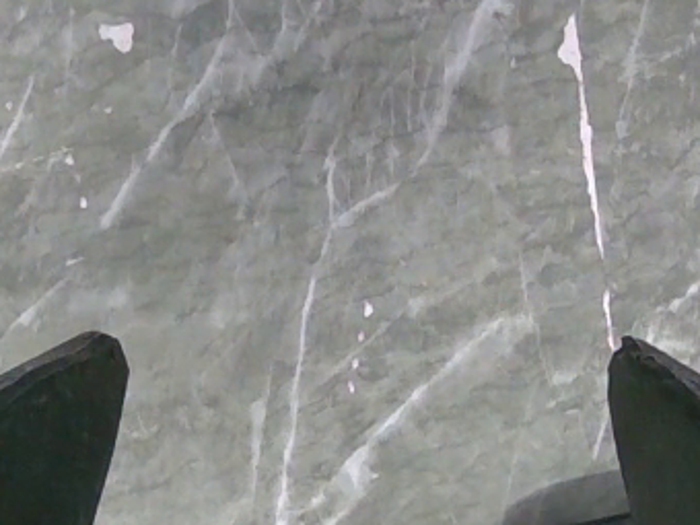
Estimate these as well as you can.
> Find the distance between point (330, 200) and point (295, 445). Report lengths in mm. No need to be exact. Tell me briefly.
Roughly 93 mm in a straight line.
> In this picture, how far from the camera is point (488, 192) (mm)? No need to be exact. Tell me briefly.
It's about 354 mm away.
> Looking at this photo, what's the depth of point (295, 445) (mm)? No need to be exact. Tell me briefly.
Approximately 337 mm.
